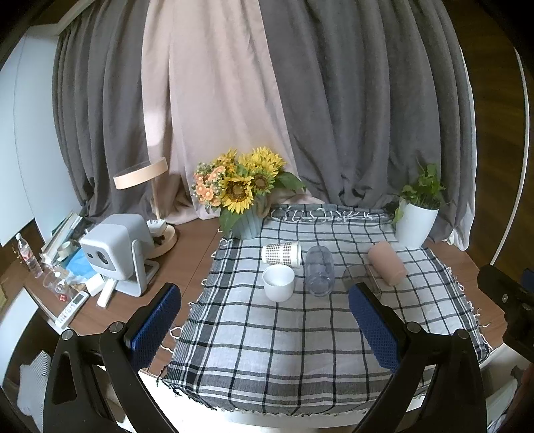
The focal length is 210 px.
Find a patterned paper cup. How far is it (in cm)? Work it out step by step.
Pixel: (281, 253)
Edges: (261, 255), (301, 255)
Size in the image = 301 - 261 = 40 px
True size ≈ 10.3 cm
Distance = focal length × true size / size in the image = 210 × 10.3 / 40 = 54.1 cm
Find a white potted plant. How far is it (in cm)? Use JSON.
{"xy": [417, 218], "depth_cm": 47.8}
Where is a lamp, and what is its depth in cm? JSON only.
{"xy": [143, 173], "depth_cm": 46.5}
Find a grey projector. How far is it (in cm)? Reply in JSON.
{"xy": [116, 252], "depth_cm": 37.0}
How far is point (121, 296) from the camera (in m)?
0.45
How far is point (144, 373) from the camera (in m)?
0.27
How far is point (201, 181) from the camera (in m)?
0.49
